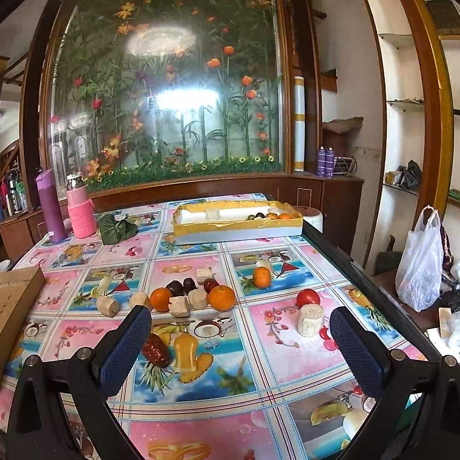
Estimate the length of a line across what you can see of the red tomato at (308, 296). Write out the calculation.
Real size ≈ 3.1 cm
Edges: (295, 299), (319, 295)
Size in pixels = sqrt((319 - 295)^2 + (299 - 295)^2) = 24 px
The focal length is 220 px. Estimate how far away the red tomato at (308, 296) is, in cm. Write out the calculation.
Depth = focal length * real size / size in pixels = 220 * 3.1 / 24 = 28.4 cm
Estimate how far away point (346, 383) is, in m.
0.163
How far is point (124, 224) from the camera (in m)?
0.506
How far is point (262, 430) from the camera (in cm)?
13.0
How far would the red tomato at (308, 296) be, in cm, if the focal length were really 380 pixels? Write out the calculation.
Depth = focal length * real size / size in pixels = 380 * 3.1 / 24 = 49.1 cm
